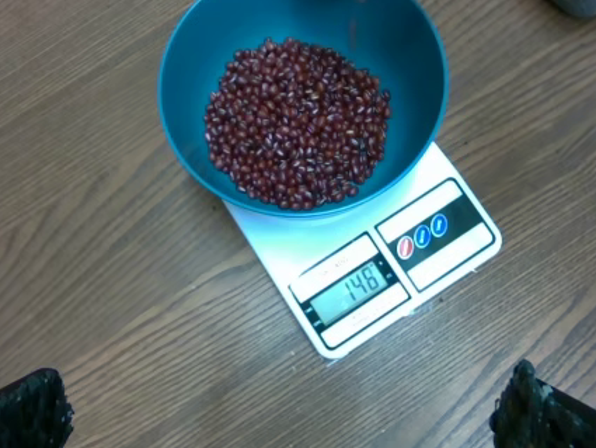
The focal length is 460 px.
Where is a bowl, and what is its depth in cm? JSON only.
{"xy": [250, 10], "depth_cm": 30.2}
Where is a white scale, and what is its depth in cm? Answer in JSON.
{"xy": [359, 263], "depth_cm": 31.9}
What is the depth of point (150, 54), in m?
0.394
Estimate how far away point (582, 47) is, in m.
0.364
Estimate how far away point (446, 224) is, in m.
0.321
